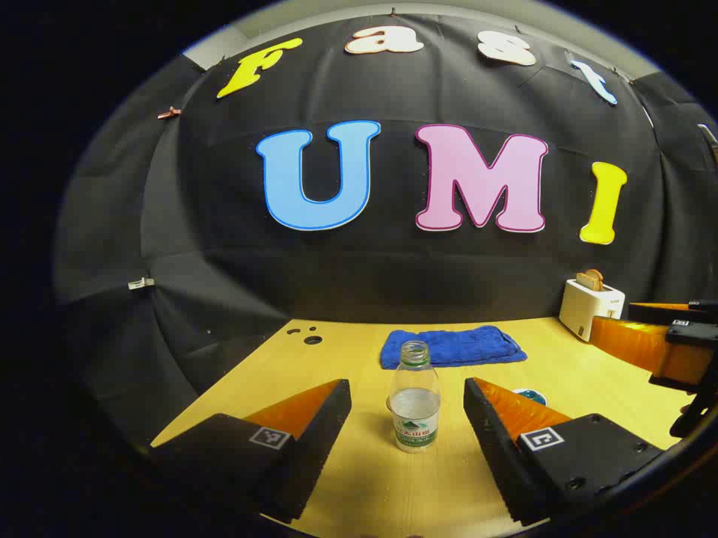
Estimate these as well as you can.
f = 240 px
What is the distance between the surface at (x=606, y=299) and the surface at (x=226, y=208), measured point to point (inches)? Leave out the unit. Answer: 44.1
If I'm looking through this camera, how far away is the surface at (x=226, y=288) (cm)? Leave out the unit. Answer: 70.4
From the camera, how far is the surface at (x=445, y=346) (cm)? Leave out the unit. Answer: 54.1
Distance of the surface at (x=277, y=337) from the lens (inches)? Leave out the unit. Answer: 26.9
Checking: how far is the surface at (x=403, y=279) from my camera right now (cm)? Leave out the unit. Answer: 63.9
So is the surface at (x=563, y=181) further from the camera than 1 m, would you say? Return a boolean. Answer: False
